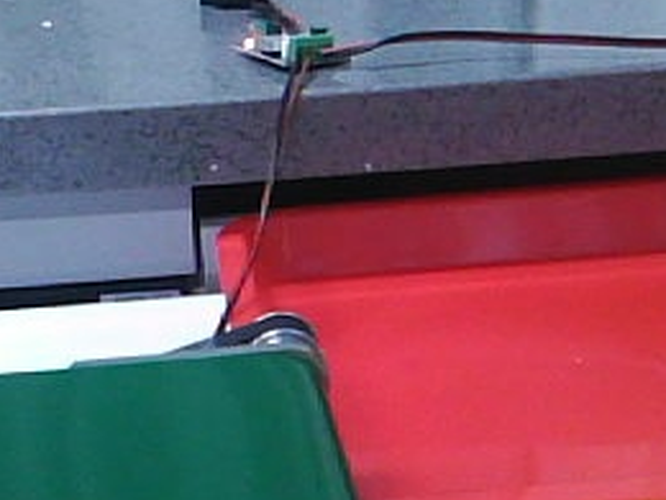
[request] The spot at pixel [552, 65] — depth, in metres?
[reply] ~0.584 m
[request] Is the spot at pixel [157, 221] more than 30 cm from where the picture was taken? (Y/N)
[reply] Y
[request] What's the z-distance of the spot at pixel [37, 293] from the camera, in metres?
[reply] ~0.595 m
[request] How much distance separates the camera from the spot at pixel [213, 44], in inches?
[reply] ~25.1 in
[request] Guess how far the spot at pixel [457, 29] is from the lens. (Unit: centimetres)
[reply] ~65.0 cm
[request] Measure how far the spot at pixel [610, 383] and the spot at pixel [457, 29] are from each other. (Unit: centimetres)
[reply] ~21.8 cm
